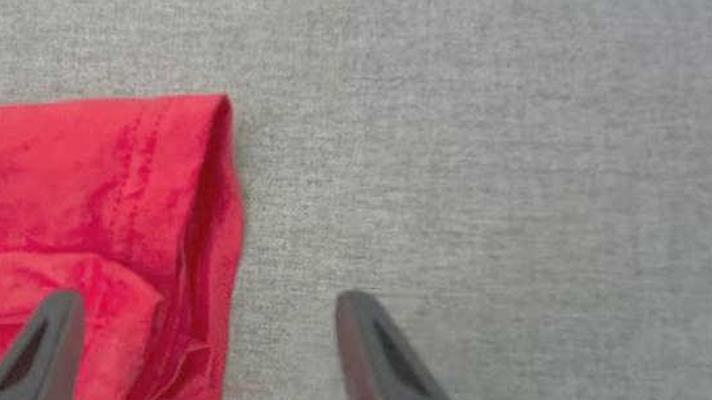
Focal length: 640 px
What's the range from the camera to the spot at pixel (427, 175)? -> 7.0 inches
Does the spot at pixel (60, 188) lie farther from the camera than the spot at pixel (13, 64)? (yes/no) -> no
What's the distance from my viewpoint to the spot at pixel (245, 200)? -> 6.7 inches
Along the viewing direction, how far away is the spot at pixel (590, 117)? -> 7.4 inches
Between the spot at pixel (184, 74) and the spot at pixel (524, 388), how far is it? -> 4.8 inches
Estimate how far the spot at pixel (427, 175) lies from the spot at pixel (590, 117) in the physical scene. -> 1.8 inches
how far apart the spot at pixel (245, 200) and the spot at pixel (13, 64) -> 3.2 inches
